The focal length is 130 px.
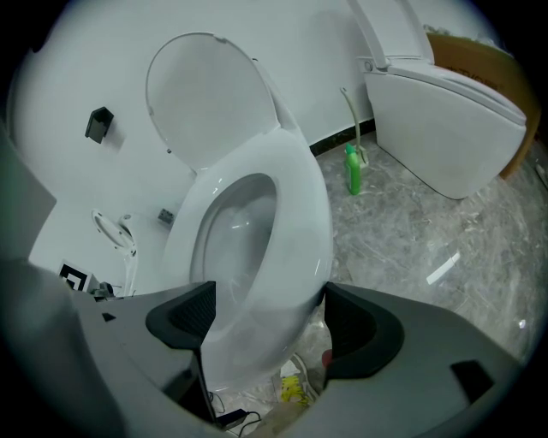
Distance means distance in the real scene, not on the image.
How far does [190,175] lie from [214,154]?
20.84 inches

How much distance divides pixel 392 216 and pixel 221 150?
2.155 ft

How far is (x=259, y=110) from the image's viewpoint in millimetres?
266

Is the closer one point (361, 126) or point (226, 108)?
point (226, 108)

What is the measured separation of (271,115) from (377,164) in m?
0.61

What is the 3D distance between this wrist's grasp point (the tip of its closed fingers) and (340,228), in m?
0.49

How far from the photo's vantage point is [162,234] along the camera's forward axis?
2.459 feet

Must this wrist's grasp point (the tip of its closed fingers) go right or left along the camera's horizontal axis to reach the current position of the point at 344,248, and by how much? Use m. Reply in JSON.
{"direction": "right", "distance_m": 0.289}

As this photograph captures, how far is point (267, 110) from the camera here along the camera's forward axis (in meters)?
0.27

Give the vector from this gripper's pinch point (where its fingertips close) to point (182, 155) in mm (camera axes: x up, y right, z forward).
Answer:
(264, -277, 239)

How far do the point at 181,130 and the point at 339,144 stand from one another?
0.85m

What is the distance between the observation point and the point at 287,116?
28.6 cm

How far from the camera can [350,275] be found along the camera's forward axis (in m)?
0.40

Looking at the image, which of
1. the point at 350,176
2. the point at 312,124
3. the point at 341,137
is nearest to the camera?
the point at 350,176

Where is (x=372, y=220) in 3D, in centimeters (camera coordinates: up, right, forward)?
(0.1, 40.3, 44.5)

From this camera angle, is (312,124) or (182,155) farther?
(312,124)

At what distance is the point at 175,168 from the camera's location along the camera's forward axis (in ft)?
2.21

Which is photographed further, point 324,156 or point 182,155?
point 324,156

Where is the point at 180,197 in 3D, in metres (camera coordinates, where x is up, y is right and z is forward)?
(0.173, -0.673, 0.842)

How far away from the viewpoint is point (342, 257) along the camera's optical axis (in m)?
0.45

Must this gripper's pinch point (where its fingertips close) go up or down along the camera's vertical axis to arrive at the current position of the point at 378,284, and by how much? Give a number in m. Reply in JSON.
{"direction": "down", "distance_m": 0.164}

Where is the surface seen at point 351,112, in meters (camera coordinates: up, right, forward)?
(0.636, 0.471, 0.561)

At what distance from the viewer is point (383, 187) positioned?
0.47 m

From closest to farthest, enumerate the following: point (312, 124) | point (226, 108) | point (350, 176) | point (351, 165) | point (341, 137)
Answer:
point (226, 108)
point (351, 165)
point (350, 176)
point (312, 124)
point (341, 137)

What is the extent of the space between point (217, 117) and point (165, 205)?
922 millimetres

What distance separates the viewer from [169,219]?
74.8cm

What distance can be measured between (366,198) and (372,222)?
0.12 metres
